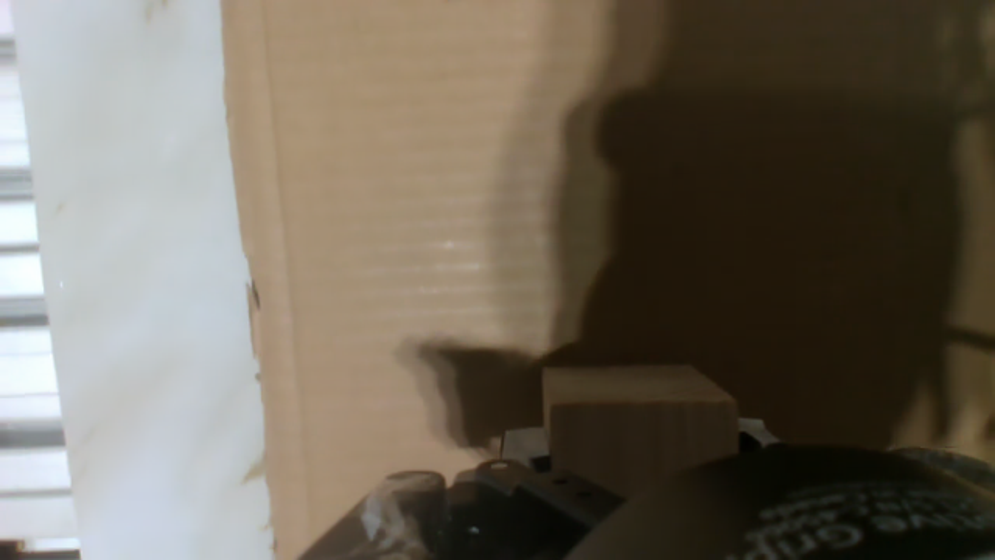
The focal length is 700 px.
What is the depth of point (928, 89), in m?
0.240
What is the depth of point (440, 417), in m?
0.249
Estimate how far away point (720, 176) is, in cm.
24.2
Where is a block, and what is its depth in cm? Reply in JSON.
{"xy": [641, 420], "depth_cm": 15.8}
